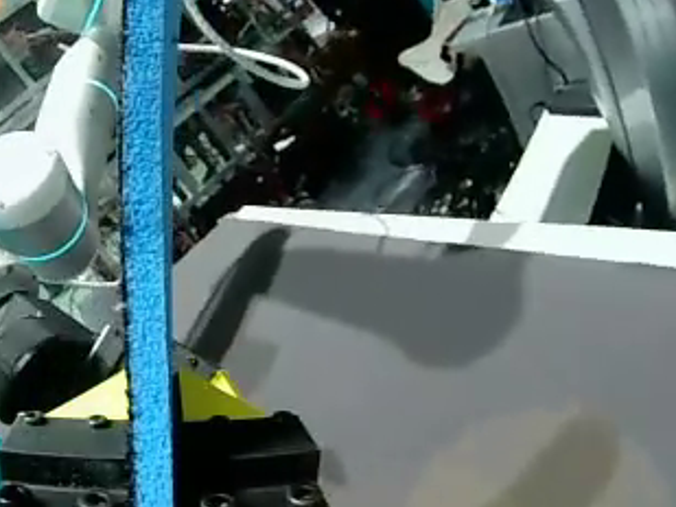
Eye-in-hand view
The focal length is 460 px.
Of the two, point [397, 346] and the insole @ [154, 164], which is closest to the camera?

the insole @ [154, 164]

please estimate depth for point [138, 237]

about 2.3 inches

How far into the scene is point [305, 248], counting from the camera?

about 28.3 inches

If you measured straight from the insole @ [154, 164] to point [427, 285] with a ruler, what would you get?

about 18.1 inches

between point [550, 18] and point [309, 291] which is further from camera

point [550, 18]

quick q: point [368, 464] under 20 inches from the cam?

yes

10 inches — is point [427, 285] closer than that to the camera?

no

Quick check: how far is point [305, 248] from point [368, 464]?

about 16.3 inches

